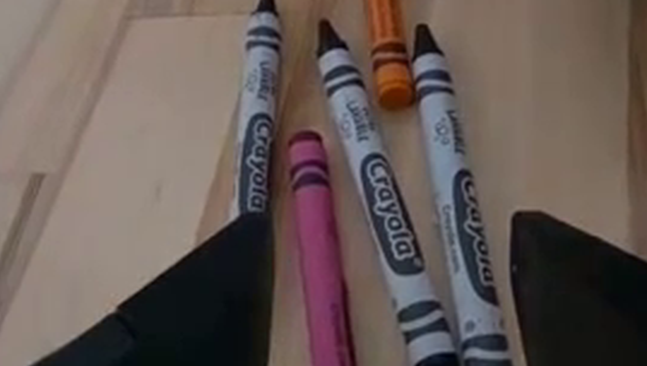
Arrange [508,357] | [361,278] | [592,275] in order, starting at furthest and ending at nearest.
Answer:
[361,278], [508,357], [592,275]

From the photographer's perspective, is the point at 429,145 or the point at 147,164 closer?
the point at 429,145

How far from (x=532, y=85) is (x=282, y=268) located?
2.70 inches

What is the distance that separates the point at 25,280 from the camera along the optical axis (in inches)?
7.50

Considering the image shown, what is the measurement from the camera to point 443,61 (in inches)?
6.97

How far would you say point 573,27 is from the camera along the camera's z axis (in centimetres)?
17.6

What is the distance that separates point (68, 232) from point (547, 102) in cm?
11.8

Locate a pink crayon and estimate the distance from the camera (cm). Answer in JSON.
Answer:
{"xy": [330, 328], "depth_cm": 15.6}

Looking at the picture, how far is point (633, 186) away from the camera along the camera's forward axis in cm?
15.5

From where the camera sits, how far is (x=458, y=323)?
149mm

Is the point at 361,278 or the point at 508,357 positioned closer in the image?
the point at 508,357

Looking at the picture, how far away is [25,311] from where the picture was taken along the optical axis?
186 millimetres

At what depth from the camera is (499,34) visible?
182 millimetres

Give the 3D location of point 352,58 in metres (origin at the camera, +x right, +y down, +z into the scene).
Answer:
(0.007, -0.030, 0.187)

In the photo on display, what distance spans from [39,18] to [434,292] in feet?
0.51

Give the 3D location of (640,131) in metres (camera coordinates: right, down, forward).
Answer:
(0.066, -0.011, 0.160)

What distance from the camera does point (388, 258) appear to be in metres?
0.16

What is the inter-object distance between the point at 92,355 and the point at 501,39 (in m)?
0.14
